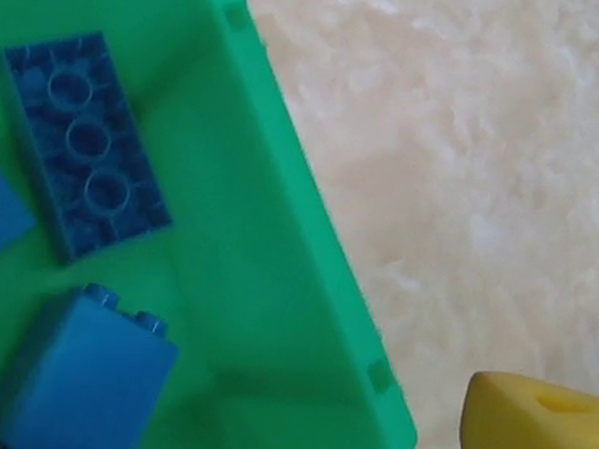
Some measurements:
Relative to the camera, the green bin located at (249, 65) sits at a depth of fifteen centimetres.
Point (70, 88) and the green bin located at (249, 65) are six centimetres apart.
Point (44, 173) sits seventeen centimetres from the camera.
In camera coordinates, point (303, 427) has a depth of seventeen centimetres.
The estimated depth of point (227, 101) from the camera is fifteen centimetres.
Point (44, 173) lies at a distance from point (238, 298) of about six centimetres.
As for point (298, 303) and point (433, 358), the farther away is point (433, 358).
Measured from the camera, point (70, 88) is eighteen centimetres away.
